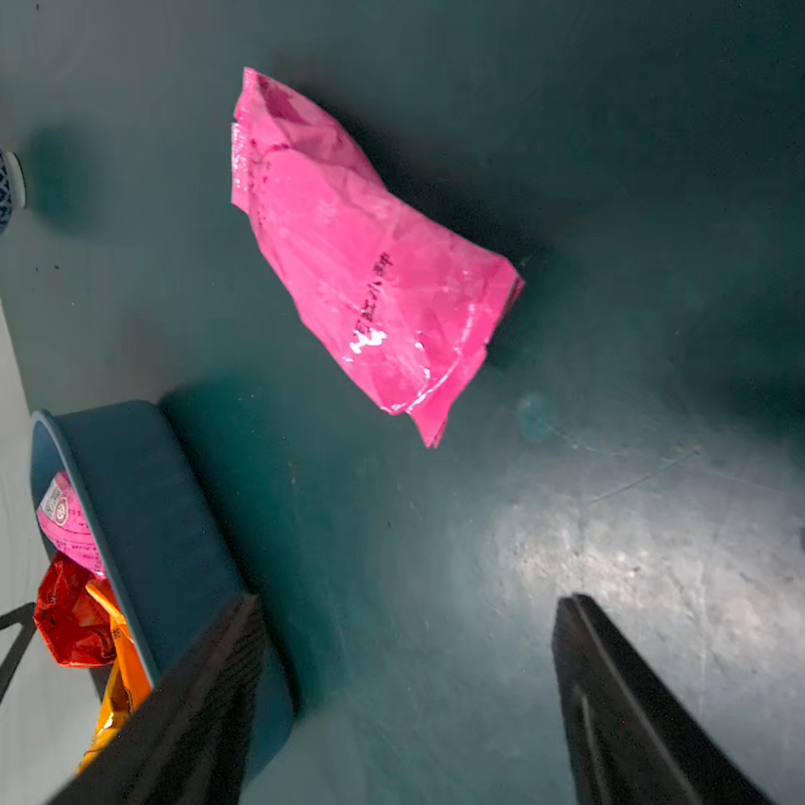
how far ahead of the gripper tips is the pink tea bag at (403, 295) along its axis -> 68 mm
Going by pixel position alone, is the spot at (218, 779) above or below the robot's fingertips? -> below
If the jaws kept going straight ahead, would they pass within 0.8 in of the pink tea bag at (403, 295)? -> no
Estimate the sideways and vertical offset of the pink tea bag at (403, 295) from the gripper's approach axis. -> right by 6 mm, up by 40 mm
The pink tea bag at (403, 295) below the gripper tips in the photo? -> no
